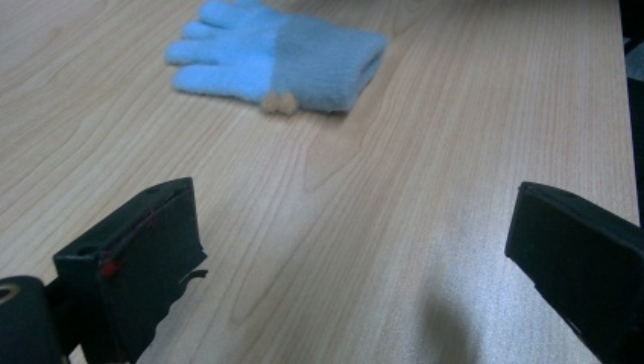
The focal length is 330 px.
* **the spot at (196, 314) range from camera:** 4.5 inches
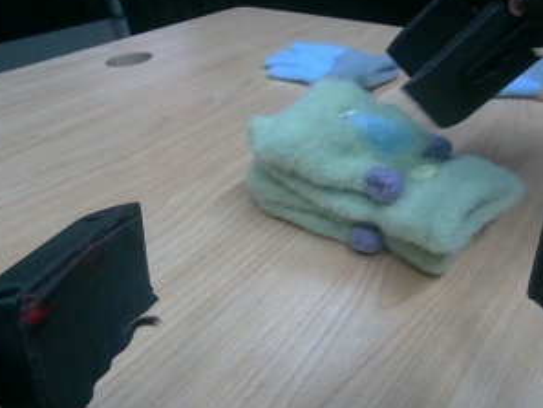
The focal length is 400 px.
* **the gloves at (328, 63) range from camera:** 13.9 inches
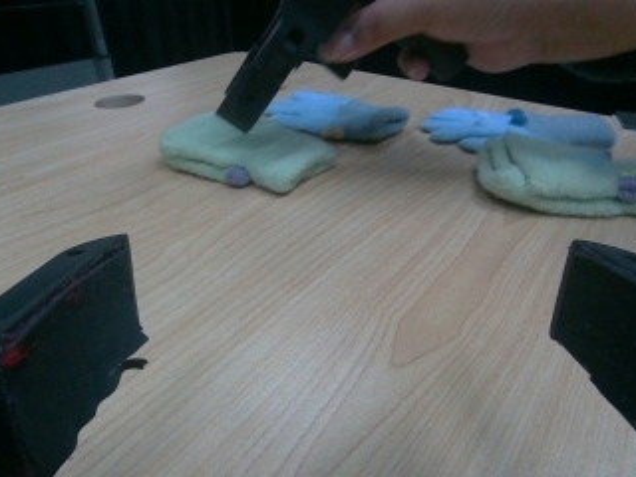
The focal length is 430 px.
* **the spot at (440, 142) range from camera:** 13.5 inches
